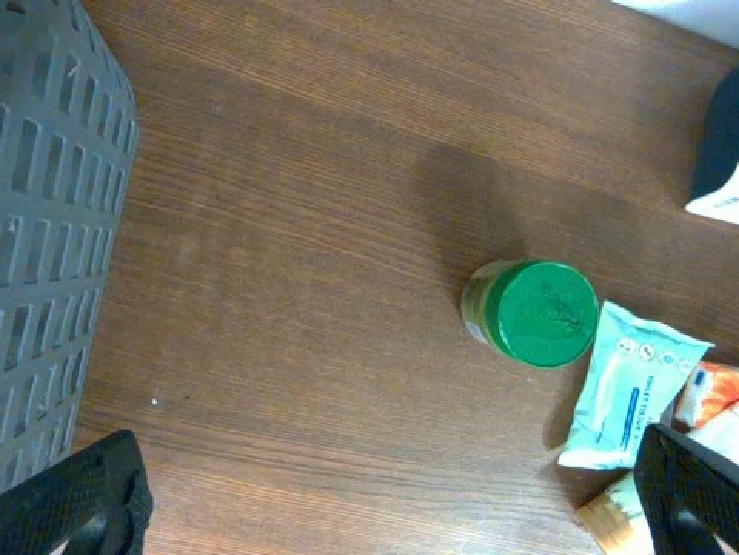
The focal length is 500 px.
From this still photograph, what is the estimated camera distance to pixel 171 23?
35.4 centimetres

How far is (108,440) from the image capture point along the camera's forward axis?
0.090 m

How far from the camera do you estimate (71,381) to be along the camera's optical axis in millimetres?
318

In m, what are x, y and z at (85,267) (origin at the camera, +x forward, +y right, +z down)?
(0.299, -0.166, -0.006)

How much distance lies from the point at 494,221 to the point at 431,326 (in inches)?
3.71

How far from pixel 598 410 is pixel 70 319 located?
0.366m

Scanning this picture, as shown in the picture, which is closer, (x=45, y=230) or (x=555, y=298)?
(x=45, y=230)

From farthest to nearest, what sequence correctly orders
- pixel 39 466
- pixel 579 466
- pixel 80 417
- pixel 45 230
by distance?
1. pixel 579 466
2. pixel 80 417
3. pixel 39 466
4. pixel 45 230

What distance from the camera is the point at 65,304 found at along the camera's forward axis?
0.277 meters

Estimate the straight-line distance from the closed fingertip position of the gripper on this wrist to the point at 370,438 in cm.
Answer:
29.4

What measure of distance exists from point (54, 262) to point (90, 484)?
0.200m

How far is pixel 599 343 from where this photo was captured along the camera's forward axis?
376 millimetres

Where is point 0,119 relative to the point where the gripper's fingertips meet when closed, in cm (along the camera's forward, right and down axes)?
(8.0, -12.9, -8.8)

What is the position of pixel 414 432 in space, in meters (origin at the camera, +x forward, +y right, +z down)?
(0.379, 0.035, 0.118)

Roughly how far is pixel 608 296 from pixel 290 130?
0.279m

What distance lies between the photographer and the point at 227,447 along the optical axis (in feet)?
1.200

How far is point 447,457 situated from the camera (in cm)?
38.3

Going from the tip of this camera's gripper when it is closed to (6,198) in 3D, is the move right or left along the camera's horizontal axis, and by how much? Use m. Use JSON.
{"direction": "left", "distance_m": 0.138}

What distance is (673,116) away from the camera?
39.4 centimetres

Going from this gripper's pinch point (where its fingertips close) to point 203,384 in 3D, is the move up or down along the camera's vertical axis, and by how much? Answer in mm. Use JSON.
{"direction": "down", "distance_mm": 43}

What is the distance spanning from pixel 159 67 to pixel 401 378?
0.922 ft

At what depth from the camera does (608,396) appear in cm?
37.5

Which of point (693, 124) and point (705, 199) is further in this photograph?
point (693, 124)

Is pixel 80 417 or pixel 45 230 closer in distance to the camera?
pixel 45 230

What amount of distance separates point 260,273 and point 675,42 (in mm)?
379

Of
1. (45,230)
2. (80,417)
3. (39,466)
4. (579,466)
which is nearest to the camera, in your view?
(45,230)

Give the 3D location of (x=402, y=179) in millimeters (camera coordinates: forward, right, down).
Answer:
(373, 25, -73)
